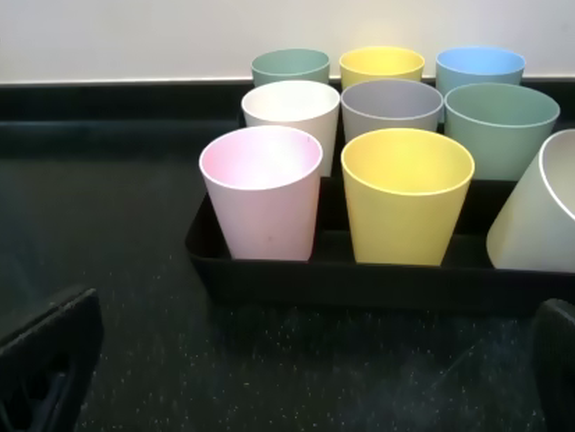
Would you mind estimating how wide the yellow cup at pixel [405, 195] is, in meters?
0.064
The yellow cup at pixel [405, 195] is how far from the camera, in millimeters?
227
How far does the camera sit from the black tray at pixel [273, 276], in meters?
0.270
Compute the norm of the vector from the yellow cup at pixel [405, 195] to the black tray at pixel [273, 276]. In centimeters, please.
9.4
